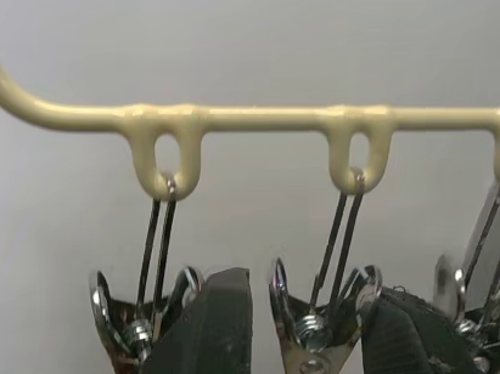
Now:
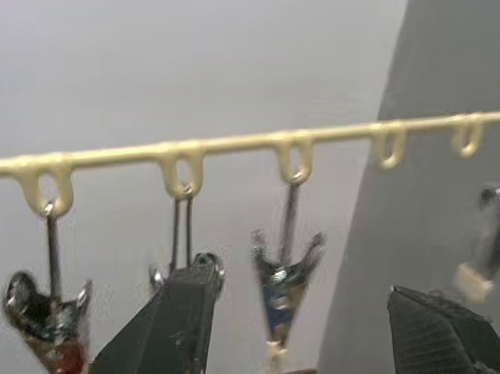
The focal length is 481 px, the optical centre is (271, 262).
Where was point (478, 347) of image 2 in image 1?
on the gripper
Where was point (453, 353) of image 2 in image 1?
on the gripper
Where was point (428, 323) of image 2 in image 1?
on the gripper
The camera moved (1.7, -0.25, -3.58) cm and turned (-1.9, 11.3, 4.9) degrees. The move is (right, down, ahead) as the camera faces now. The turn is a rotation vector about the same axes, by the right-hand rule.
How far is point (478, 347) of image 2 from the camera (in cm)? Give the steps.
Match in image 1: it moves with the camera, so can't triangulate
Depth by eye ≈ 7.6 cm
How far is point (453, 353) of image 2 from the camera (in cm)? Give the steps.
Match in image 1: it moves with the camera, so can't triangulate
Depth by eye ≈ 7.7 cm
